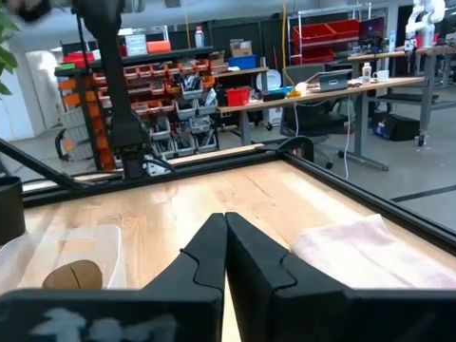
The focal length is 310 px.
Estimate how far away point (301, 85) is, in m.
2.555
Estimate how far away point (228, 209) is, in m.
0.546
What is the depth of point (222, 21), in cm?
433.2
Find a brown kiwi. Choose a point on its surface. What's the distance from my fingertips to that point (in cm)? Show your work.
Where the fingertips would meet: at (223, 223), depth ≈ 10.9 cm
Brown kiwi: at (79, 275), depth ≈ 34.4 cm
Forward = object depth - fingertip depth = 34.4 - 10.9 = 23.5 cm
Right of the fingertips ≈ -14.0 cm
Down from the fingertips ≈ 9.9 cm
Total distance = √(forward² + right² + down²) = √(23.5² + (-14.0)² + 9.9²) = 29.1 cm
